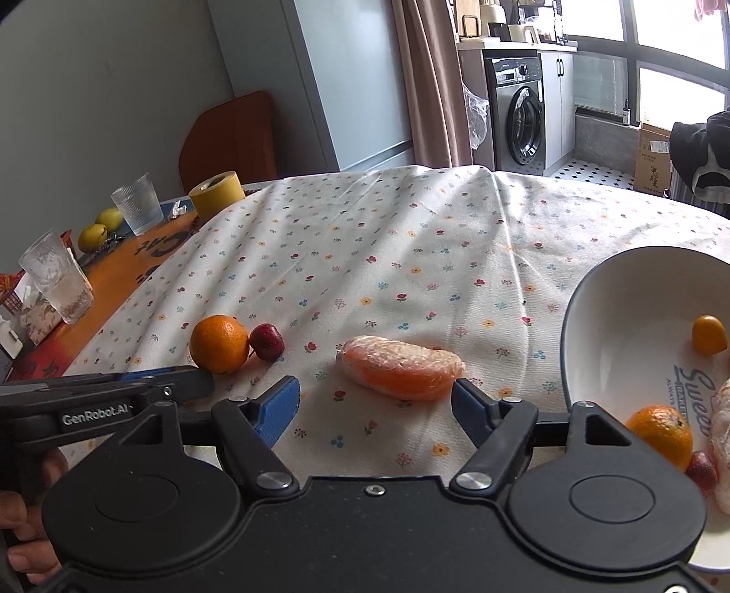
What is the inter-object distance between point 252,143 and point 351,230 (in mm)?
801

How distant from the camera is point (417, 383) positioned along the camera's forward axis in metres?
0.170

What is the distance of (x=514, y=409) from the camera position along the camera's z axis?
8.7 centimetres

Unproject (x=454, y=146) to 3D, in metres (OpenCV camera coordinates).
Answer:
(0.285, -0.560, 1.119)

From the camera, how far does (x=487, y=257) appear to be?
256mm

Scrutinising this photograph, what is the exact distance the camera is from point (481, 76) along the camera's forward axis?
3.903 feet

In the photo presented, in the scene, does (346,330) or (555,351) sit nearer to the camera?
(555,351)

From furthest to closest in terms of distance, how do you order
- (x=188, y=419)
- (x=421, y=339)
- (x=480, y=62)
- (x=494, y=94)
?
(x=494, y=94) > (x=480, y=62) > (x=421, y=339) > (x=188, y=419)

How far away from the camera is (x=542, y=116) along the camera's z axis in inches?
62.20

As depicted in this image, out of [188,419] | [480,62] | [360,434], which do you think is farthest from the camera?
[480,62]

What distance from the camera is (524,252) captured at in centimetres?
25.5

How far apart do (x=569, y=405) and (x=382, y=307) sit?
0.150 metres

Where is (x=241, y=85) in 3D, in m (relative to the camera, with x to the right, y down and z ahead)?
(-0.489, -0.786, 0.989)

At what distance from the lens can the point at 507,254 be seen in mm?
257

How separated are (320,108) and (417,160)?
1.380ft

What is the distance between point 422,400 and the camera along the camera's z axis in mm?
179

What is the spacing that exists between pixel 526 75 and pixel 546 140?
50.3 centimetres

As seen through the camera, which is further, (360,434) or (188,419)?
(360,434)

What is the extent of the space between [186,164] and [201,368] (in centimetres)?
116.0

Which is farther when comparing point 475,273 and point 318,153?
point 318,153

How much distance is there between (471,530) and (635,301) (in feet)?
0.643

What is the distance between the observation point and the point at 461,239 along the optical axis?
0.937ft

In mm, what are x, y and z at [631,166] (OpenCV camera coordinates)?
(1858, -979, 1806)
